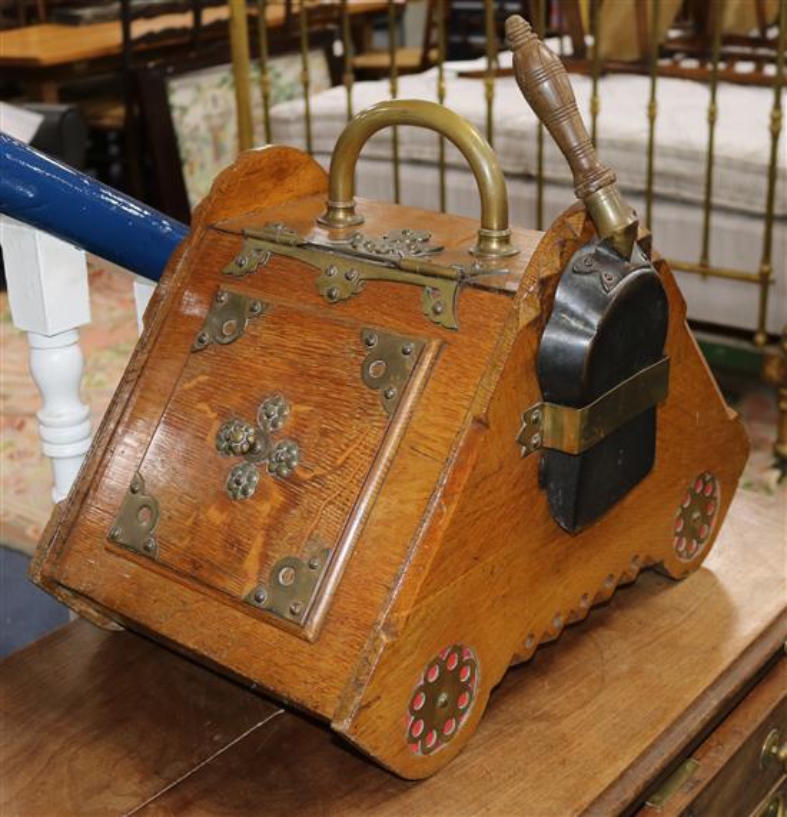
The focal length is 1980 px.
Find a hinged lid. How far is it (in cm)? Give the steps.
Location: (271, 454)
Edge pixels: (199, 583), (342, 319)
Size in the image = sqrt((342 - 199)^2 + (583 - 319)^2) = 300 px
Actual size: about 21.3 cm
Depth = focal length * actual size / size in the image = 1980 * 21.3 / 300 = 140.6 cm
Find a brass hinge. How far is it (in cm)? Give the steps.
Location: (364, 265)
Edge pixels: (243, 245), (498, 271)
Size in the image = sqrt((498 - 243)^2 + (271 - 245)^2) = 256 px
Actual size: about 18.5 cm
Depth = focal length * actual size / size in the image = 1980 * 18.5 / 256 = 143.1 cm
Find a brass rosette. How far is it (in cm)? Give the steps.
Location: (442, 698)
Edge pixels: (418, 753), (465, 647)
Size in the image = sqrt((465 - 418)^2 + (753 - 647)^2) = 116 px
Actual size: about 8.1 cm
Depth = focal length * actual size / size in the image = 1980 * 8.1 / 116 = 138.3 cm
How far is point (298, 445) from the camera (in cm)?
139.6
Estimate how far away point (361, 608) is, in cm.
133.2
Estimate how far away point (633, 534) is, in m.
1.547
